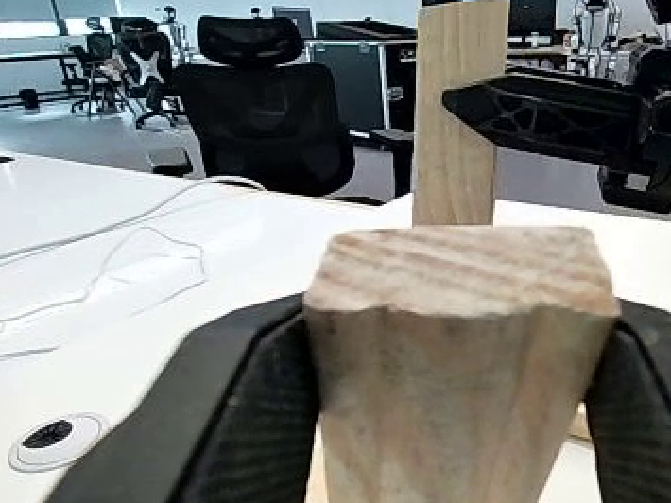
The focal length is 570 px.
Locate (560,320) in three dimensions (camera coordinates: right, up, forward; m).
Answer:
(0.030, -0.009, 0.072)

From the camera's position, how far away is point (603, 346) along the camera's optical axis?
0.242 ft

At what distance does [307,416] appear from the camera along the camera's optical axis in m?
0.084

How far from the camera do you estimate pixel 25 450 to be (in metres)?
0.355

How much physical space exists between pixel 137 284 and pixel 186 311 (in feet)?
0.252

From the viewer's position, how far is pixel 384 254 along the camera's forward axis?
0.285 feet

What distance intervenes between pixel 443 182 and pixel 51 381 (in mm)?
312

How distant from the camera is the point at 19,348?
461mm

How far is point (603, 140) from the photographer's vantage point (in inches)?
8.09

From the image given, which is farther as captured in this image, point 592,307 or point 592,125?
point 592,125

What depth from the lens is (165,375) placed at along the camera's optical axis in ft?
0.233

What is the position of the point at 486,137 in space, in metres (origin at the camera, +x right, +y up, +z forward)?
(0.060, 0.046, 0.224)

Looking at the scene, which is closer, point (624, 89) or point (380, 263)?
point (380, 263)

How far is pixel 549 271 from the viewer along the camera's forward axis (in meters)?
0.078

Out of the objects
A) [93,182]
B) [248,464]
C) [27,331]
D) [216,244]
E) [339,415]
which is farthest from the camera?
[93,182]

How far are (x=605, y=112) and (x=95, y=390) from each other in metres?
0.351

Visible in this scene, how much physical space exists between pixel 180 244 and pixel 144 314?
0.141 m

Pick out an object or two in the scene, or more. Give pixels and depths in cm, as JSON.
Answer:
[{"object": "upright leg", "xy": [448, 416], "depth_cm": 8.3}]
